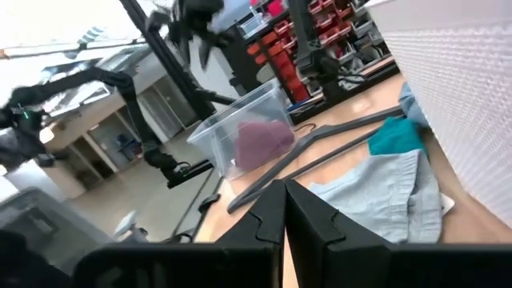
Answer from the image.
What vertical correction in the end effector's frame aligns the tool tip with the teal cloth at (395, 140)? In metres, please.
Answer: Down: 0.072 metres.
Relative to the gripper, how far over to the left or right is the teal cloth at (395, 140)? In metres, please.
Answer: Right: 0.197 metres.
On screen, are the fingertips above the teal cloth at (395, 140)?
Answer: No.
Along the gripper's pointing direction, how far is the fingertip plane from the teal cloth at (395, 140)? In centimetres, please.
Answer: 26.7 centimetres.
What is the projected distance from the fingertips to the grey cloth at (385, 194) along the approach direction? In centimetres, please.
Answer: 17.3 centimetres.
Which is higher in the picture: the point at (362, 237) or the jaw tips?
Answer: The jaw tips.
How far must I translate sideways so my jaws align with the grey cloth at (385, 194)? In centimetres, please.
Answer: Right: 14.4 centimetres.
